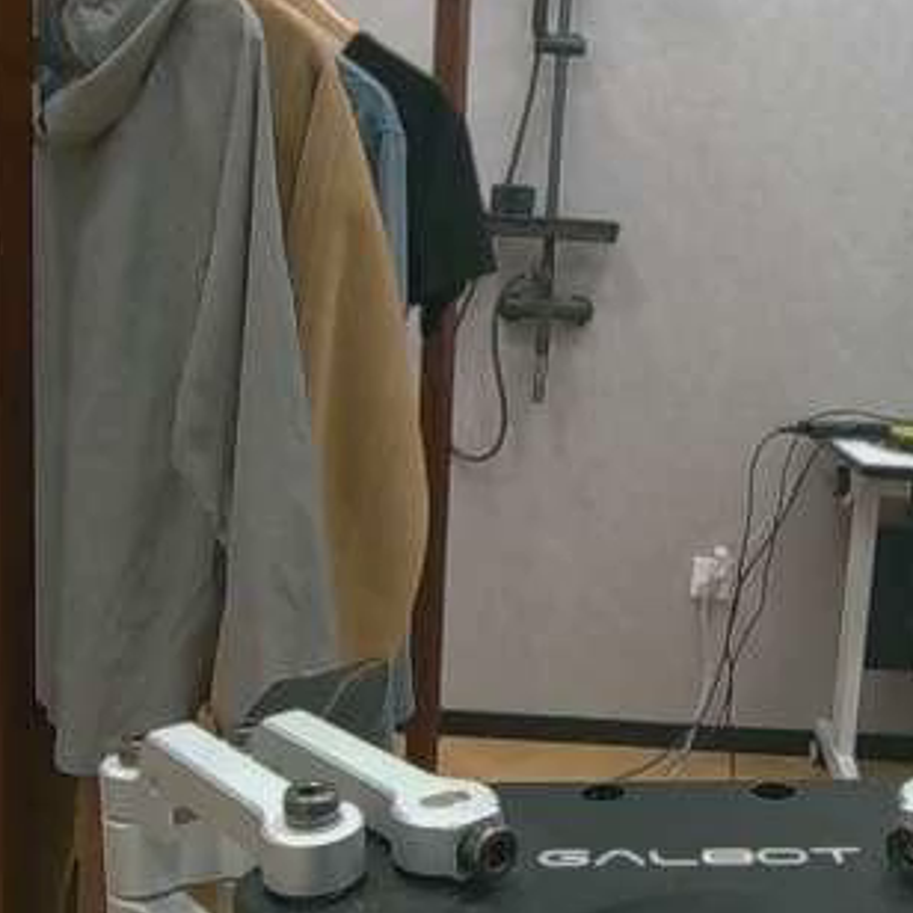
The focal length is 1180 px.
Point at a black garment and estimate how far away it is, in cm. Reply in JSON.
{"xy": [449, 235], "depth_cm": 115.4}
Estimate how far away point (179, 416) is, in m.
0.88
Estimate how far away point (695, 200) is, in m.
2.44
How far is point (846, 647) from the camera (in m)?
2.30
